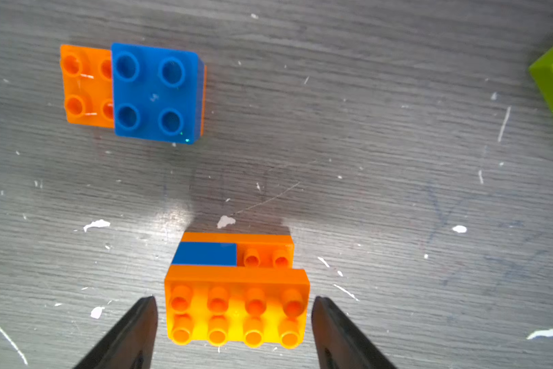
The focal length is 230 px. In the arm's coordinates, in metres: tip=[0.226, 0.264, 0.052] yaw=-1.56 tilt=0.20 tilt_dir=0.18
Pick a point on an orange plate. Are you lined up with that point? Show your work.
Orange plate: pixel (87, 88)
Where the gripper would land: (244, 307)
Gap right in the picture ~ -0.072 m
Gap up in the picture ~ 0.082 m
Picture right, in the arm's axes = (cos(yaw), sin(yaw)) = (cos(-1.56), sin(-1.56)) = (0.011, -1.000)
Picture up, in the arm's axes = (-sin(yaw), cos(yaw)) = (1.000, 0.011)
Move = gap right * picture right + gap up * picture up = -0.072 * (0.011, -1.000) + 0.082 * (1.000, 0.011) = (0.081, 0.073) m
Goal = tip + move = (0.226, 0.264) + (0.081, 0.073) = (0.307, 0.337) m
Distance to move = sqrt(0.081**2 + 0.073**2) = 0.109 m
Lined up (within 0.02 m)? 0.109 >= 0.02, so no
